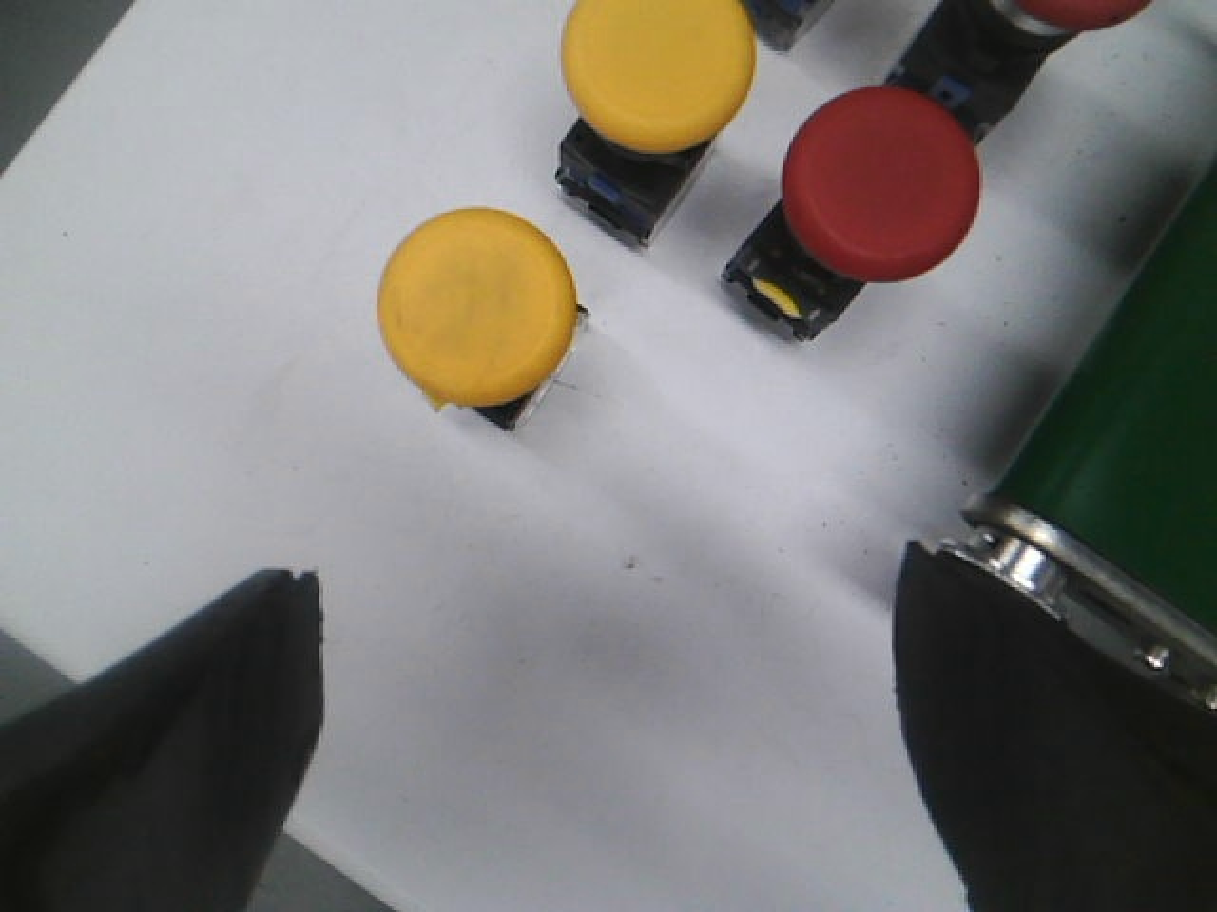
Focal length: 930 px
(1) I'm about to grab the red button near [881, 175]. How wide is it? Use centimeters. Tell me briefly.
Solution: About 3.8 centimeters, judging by the image.
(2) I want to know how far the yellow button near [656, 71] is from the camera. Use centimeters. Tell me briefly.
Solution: Close to 18.4 centimeters.
